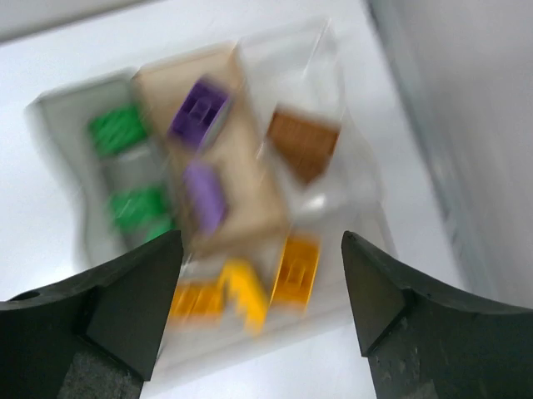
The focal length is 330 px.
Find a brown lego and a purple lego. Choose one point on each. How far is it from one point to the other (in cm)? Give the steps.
Brown lego: at (304, 140), depth ≈ 29.8 cm
Purple lego: at (201, 116), depth ≈ 29.8 cm
Difference across the image ≈ 9.7 cm
Depth difference = 29.8 − 29.8 = 0.0 cm
Straight-line distance = √(difference across the image² + depth difference²) = √(9.7² + 0.0²) = 9.7 cm
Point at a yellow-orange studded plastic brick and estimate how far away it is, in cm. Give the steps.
Position in the image: (293, 286)
Opposite edges: (288, 303), (306, 237)
Size in the image = √((306 − 288)² + (303 − 237)²) = 68 px
Real size ≈ 6.2 cm
Distance from the camera = focal length × real size ÷ size in the image = 330 × 6.2 ÷ 68 = 30.1 cm
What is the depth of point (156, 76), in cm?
28.6
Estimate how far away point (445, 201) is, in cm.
35.1
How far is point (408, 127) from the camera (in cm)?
34.3
